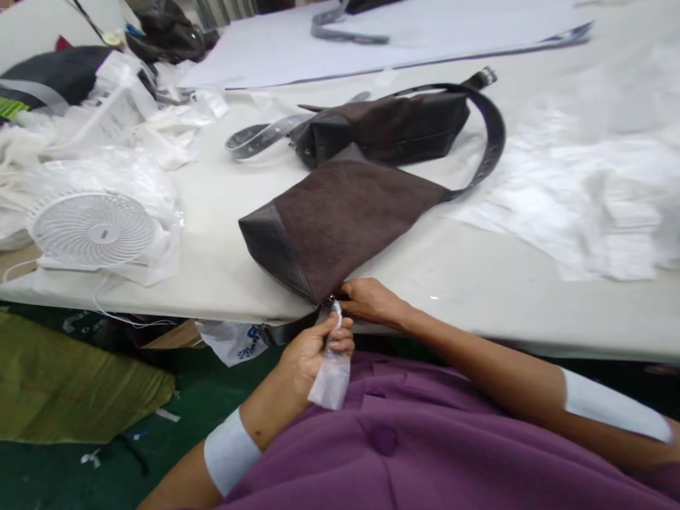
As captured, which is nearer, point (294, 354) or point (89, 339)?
point (294, 354)

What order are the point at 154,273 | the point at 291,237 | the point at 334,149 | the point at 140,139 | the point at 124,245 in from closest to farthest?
the point at 291,237
the point at 124,245
the point at 154,273
the point at 334,149
the point at 140,139

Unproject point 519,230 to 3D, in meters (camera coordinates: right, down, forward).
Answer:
(0.272, -0.047, 0.476)

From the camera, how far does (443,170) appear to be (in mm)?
553

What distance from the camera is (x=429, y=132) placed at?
53.0 centimetres

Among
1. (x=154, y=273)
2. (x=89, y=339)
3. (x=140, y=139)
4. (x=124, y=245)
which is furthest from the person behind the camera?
(x=89, y=339)

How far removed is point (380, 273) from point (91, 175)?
0.601 metres

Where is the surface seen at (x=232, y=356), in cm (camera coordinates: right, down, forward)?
(-42.3, 53.1, 89.7)

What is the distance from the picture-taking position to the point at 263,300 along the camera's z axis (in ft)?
1.353

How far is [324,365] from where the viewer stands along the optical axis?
273 millimetres

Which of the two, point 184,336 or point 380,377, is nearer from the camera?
point 380,377

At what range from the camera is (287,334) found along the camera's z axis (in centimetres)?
35.5

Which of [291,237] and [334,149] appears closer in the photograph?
[291,237]

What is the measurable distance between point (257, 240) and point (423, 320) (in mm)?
244

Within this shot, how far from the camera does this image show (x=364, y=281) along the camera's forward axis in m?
0.345

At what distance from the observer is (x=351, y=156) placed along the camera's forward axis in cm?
43.6

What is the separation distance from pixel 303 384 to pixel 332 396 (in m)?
0.034

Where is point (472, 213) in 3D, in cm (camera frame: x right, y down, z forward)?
(21.5, -9.0, 50.1)

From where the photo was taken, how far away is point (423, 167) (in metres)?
0.564

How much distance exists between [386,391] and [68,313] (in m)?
1.915

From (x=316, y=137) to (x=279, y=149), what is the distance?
174mm

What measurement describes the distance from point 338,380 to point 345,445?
0.091 meters

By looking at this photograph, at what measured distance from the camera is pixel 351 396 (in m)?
0.261
